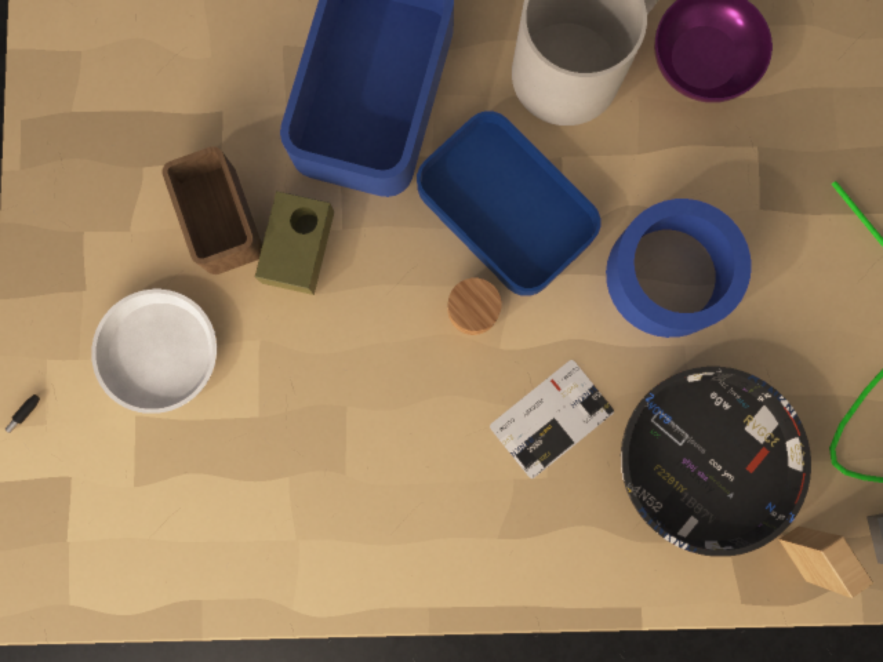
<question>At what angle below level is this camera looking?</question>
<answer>~83°</answer>
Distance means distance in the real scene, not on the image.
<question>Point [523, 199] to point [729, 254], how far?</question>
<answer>~0.167 meters</answer>
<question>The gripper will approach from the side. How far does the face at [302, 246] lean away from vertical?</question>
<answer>~90°</answer>
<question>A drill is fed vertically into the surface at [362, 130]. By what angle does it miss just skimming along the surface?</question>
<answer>~90°</answer>
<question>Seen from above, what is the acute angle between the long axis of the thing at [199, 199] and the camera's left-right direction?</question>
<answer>~69°</answer>
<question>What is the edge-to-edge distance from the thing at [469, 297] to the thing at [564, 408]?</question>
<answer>~0.059 meters</answer>
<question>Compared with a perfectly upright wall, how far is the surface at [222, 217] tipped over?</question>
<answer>~90°</answer>
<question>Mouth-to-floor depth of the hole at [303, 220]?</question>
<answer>~0.023 meters</answer>
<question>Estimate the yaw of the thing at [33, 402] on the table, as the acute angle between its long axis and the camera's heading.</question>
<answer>~39°</answer>
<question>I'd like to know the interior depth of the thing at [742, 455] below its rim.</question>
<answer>~0.022 meters</answer>
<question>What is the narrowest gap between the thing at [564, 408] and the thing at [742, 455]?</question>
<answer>~0.015 meters</answer>
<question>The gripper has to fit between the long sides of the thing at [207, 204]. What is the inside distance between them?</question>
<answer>~0.041 meters</answer>
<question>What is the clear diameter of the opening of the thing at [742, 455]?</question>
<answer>~0.134 meters</answer>
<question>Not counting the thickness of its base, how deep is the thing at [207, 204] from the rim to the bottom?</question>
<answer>~0.038 meters</answer>
